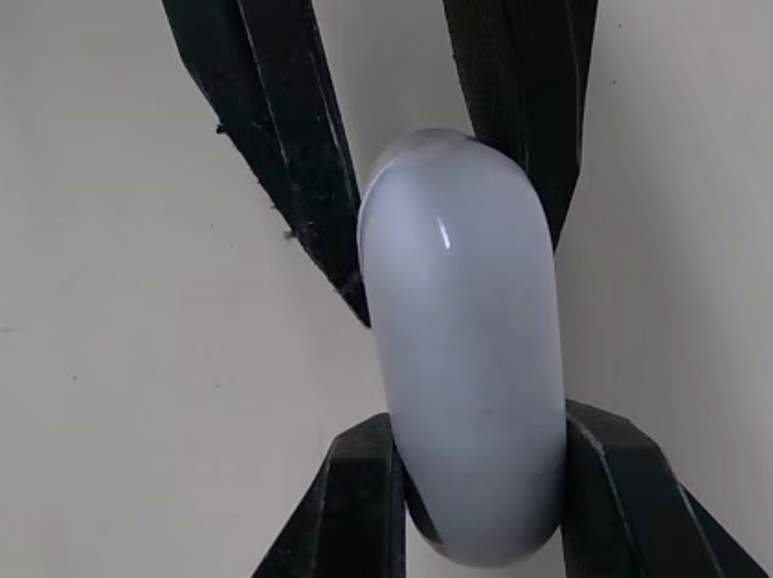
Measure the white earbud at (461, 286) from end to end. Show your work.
Real span ≈ 5.0 cm
Edges: (433, 131), (511, 560)
Apparent span = √((511 − 433)² + (560 − 131)²) = 436 px
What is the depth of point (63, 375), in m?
0.173
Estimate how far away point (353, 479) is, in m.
0.073
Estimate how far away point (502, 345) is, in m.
0.075
